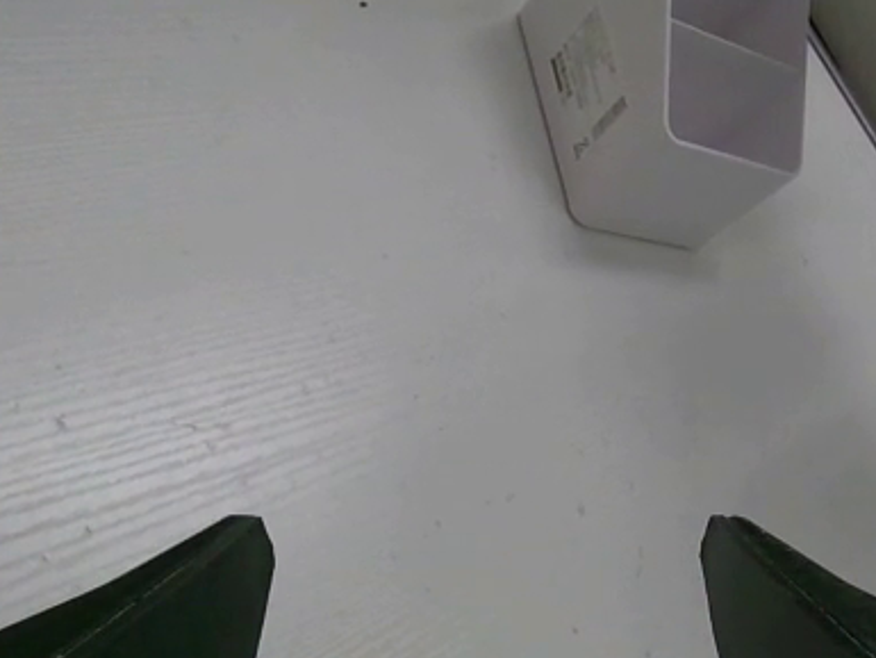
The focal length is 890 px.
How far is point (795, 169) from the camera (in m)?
0.434
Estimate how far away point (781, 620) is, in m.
0.106
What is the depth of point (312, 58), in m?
0.386
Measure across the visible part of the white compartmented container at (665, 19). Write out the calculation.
Real size ≈ 13.7 cm
Edge pixels: (531, 62), (804, 62)
Size in pixels = 804 − 531 = 273 px
